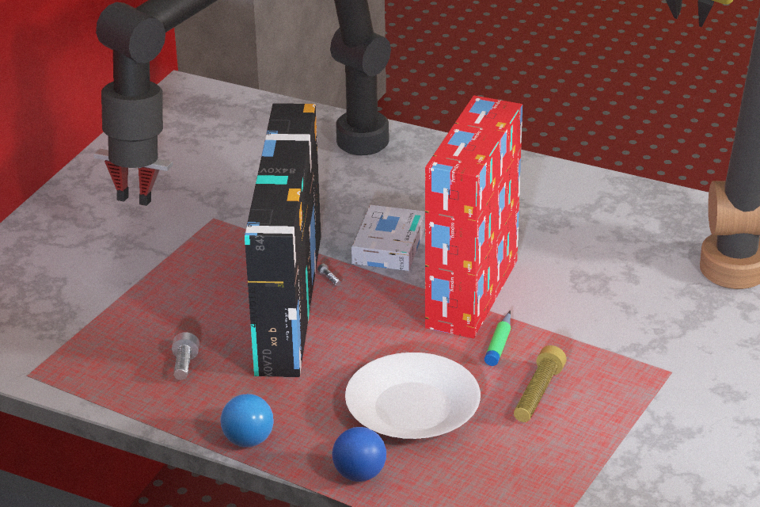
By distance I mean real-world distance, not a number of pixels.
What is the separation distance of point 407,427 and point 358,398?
0.066m

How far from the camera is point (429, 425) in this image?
1969 mm

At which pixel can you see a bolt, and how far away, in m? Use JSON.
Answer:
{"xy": [328, 274], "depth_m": 2.195}

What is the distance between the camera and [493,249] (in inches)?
82.81

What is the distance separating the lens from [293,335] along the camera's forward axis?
2.013 meters

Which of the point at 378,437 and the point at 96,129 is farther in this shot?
the point at 96,129

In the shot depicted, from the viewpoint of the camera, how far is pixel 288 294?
6.498 ft

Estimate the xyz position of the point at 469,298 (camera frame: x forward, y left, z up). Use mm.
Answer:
(2069, -102, -51)

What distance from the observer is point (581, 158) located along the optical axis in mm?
3647

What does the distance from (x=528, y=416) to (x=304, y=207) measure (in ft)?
1.147

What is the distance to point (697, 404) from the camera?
6.559 feet

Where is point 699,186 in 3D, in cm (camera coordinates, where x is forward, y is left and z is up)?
(355.7, -62.6, 13.1)

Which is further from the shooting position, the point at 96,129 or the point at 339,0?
the point at 96,129

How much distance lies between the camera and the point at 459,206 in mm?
2003

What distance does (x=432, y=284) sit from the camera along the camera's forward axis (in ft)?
6.818

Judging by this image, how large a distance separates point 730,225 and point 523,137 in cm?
160.6

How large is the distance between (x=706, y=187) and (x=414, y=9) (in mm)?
951
